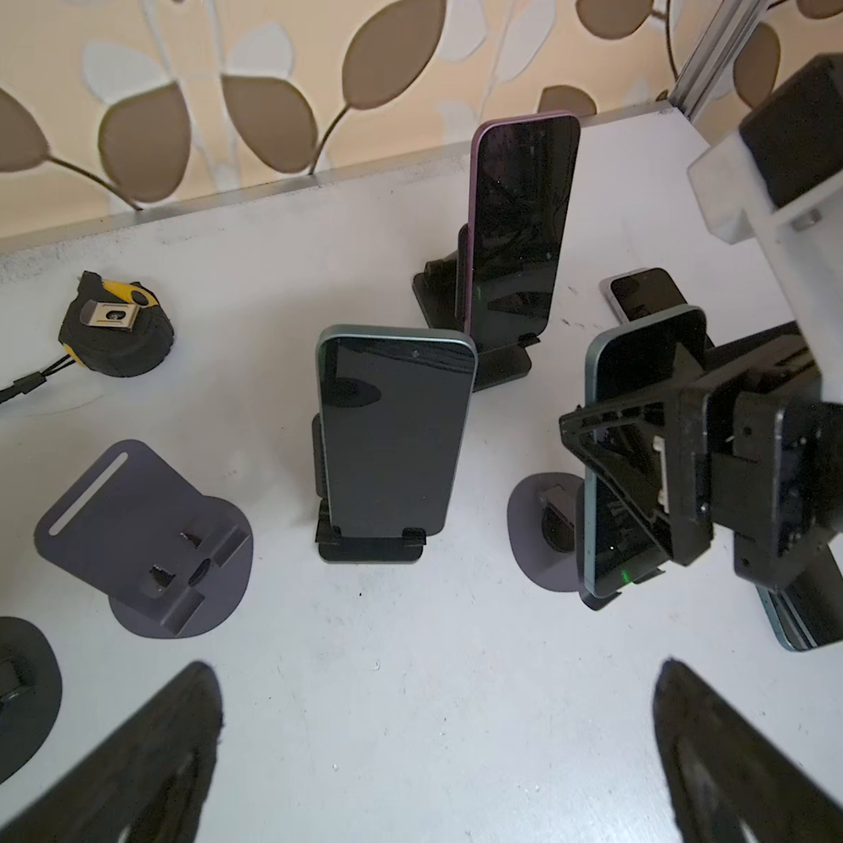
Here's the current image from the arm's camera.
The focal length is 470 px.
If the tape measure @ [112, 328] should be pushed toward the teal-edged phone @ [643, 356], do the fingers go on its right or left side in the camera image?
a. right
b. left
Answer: b
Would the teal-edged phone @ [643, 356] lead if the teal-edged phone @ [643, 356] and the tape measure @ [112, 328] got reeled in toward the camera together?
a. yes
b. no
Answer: a
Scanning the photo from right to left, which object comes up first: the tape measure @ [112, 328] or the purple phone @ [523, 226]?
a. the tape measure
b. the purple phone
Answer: b
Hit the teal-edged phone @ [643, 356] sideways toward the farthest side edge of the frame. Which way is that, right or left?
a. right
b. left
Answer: b
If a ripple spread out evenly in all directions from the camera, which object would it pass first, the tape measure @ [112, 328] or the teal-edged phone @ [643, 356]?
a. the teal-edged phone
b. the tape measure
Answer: a
